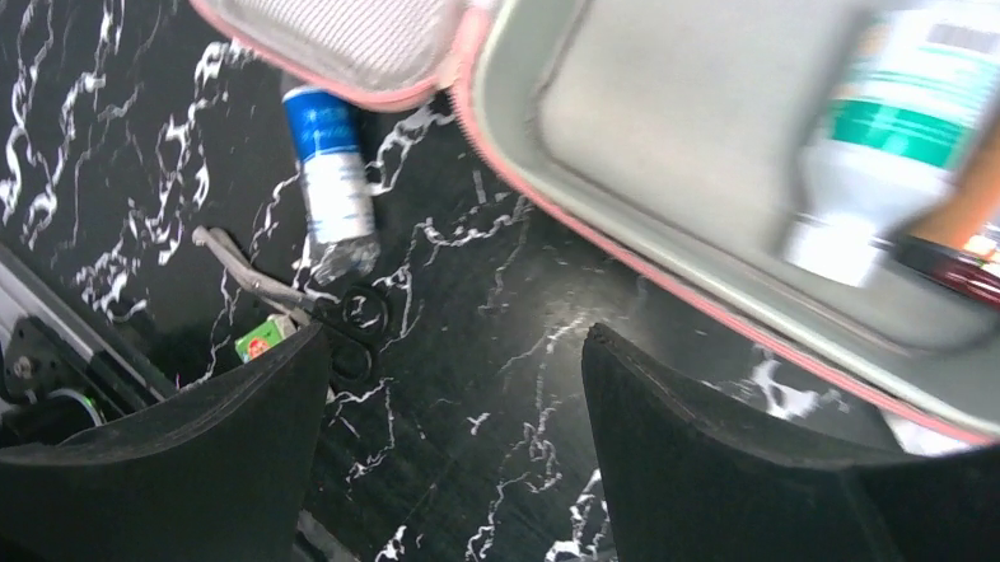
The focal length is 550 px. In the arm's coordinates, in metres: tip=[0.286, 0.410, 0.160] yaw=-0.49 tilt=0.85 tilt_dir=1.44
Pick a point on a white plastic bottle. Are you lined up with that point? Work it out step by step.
White plastic bottle: pixel (915, 94)
Where the gripper would land, going straight down: (546, 272)
Gap right in the image: about 0.132 m
Gap up in the image: about 0.068 m
Image right, in the arm's axes = (cos(yaw), sin(yaw)) = (cos(-0.49), sin(-0.49)) = (0.882, -0.471)
Image up, in the arm's axes = (-sin(yaw), cos(yaw)) = (0.471, 0.882)
Move = gap right * image right + gap up * image up = 0.132 * (0.882, -0.471) + 0.068 * (0.471, 0.882) = (0.148, -0.002) m
Target = tip + move = (0.286, 0.410) + (0.148, -0.002) = (0.434, 0.408) m
Length of the move = sqrt(0.148^2 + (-0.002)^2) = 0.148 m
Lined up (within 0.02 m)? 0.148 >= 0.02, so no
